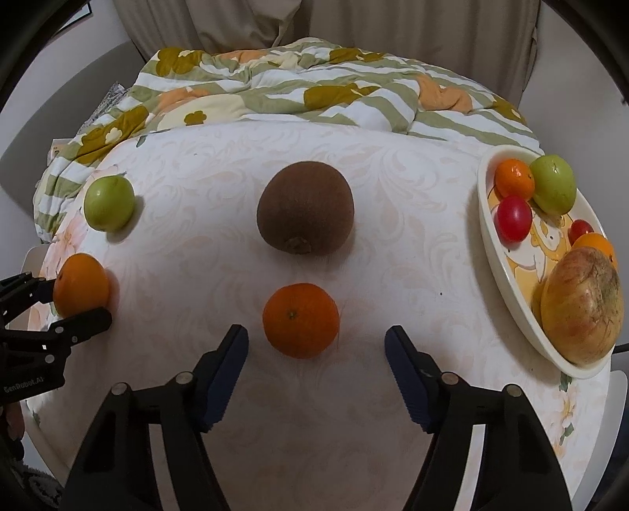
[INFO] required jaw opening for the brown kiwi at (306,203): 51 millimetres.
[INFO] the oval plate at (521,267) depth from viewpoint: 127 millimetres.
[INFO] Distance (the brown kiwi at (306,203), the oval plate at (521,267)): 155 millimetres.
